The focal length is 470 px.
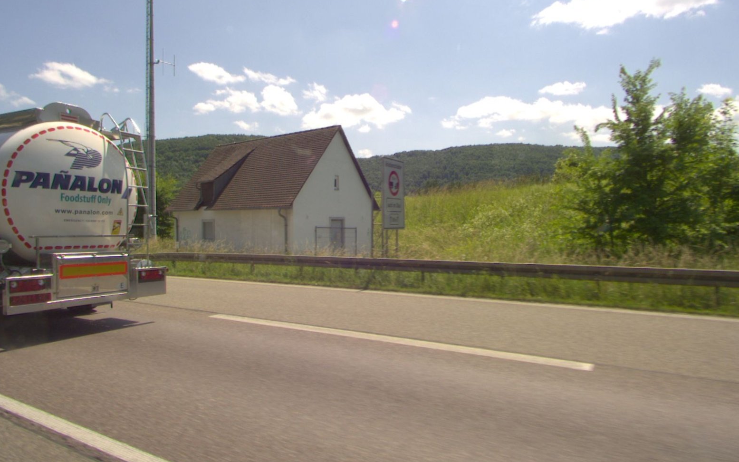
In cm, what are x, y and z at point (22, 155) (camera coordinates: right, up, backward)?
(-484, 101, -626)

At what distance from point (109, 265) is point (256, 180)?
18.7 metres

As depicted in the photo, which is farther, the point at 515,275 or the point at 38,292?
the point at 515,275

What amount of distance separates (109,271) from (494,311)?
669 cm

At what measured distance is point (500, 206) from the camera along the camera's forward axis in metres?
25.0

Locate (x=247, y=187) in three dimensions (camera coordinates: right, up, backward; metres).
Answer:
(-6.59, 2.26, -24.90)

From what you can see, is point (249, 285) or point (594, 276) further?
point (249, 285)

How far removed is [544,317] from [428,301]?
2.66 m

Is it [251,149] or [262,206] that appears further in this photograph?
[251,149]

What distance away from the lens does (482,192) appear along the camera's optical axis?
1133 inches

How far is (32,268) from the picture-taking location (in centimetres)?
758

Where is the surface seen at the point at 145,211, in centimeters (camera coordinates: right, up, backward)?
(-371, 30, -752)

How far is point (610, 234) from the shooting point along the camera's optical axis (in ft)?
49.5

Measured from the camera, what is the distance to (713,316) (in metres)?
8.67

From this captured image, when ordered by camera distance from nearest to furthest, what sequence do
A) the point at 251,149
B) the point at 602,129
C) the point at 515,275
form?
the point at 515,275 < the point at 602,129 < the point at 251,149

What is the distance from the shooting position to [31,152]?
620 cm

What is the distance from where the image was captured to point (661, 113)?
14058mm

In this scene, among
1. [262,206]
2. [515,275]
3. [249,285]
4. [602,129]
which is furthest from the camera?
[262,206]

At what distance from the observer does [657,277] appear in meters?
9.59

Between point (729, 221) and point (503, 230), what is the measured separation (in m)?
7.67

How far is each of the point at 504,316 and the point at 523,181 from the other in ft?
64.7

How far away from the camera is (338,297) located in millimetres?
10814

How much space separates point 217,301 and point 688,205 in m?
13.1
